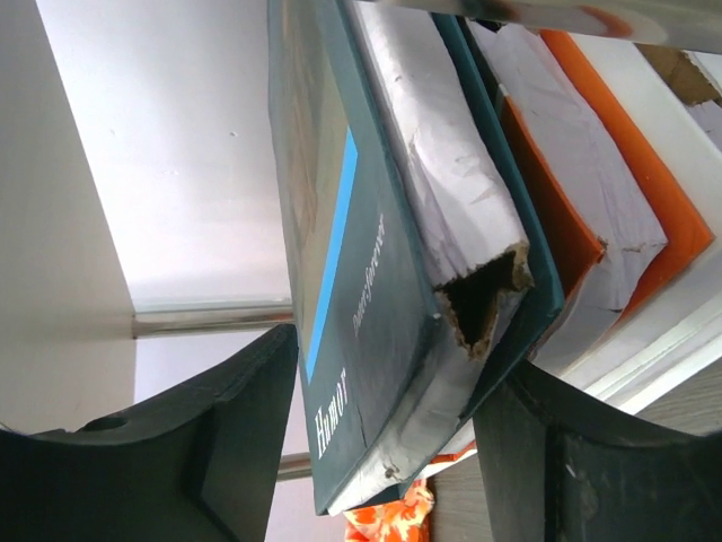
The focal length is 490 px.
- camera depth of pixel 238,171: 52cm.
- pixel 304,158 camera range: 16cm.
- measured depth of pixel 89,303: 34cm.
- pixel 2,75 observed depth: 21cm.
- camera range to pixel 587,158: 11cm.
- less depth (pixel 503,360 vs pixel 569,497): Pixel 569,497.
